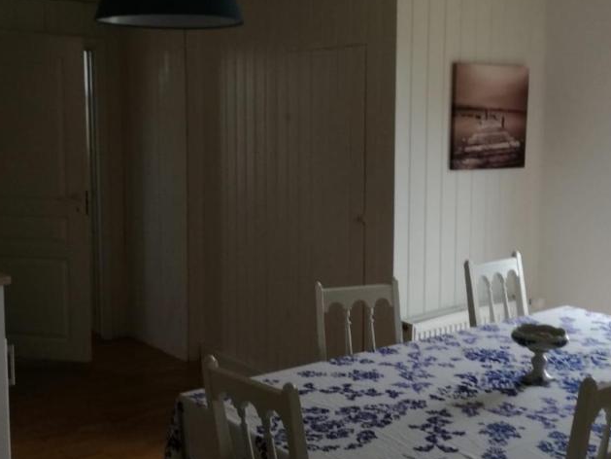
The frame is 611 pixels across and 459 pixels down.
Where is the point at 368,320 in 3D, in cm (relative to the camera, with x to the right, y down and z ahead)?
(22, 32, 284)

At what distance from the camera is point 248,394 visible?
1734 mm

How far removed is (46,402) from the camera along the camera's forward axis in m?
4.43

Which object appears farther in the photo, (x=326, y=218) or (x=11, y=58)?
(x=11, y=58)

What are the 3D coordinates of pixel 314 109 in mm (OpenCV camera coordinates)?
(44, -594, 3963)

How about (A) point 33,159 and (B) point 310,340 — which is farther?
(A) point 33,159

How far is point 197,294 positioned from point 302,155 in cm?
138

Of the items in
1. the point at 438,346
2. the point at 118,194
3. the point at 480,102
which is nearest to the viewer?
the point at 438,346

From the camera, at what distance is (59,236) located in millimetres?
5008

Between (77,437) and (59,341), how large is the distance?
1.26 meters

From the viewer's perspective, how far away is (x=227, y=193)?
15.3ft

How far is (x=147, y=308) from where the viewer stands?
553 centimetres

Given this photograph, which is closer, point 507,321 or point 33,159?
point 507,321

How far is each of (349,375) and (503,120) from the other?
78.9 inches

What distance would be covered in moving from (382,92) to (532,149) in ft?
3.36

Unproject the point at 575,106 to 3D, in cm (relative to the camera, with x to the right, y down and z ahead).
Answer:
(136, -62, 399)

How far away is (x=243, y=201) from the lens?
4529 mm

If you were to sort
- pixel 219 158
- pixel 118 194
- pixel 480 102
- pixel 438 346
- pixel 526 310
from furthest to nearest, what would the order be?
pixel 118 194 → pixel 219 158 → pixel 480 102 → pixel 526 310 → pixel 438 346

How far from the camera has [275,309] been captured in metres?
4.33

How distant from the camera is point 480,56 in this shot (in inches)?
151

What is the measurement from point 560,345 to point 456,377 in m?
0.32

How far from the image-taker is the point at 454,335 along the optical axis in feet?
9.31

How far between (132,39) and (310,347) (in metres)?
2.52
